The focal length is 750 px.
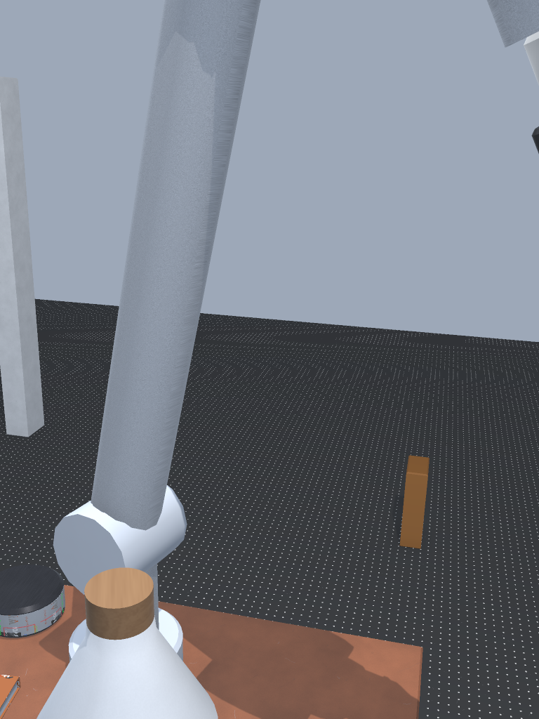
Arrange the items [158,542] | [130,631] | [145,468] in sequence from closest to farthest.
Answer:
1. [130,631]
2. [145,468]
3. [158,542]

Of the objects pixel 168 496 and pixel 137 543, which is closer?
pixel 137 543

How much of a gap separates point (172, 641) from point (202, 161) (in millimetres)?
448

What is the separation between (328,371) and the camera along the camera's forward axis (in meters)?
4.14

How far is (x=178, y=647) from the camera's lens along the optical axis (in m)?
0.70

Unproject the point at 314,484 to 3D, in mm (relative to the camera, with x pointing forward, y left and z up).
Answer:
(2884, -174, -479)

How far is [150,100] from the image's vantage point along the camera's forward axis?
516 millimetres

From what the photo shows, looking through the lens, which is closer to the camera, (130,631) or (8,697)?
(130,631)

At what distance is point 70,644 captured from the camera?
70.3cm

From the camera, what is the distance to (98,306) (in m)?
5.37

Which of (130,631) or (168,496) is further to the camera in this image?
(168,496)

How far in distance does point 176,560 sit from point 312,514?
54.3 centimetres

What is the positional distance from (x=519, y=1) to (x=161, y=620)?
2.017 ft

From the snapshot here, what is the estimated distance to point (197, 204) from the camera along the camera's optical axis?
0.53 meters

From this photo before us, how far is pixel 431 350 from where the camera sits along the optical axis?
14.935ft

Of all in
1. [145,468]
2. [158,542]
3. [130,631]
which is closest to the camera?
[130,631]

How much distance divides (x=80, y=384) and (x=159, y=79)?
3.49 metres

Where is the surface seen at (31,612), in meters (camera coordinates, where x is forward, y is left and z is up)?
(0.751, 0.238, -0.253)

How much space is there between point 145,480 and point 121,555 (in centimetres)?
6.5

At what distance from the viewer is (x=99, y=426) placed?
335.4 cm

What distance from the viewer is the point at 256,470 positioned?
2.98 m

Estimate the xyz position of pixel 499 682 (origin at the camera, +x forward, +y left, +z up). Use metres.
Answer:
(1.895, -0.581, -0.817)

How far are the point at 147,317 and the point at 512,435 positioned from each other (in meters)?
3.07
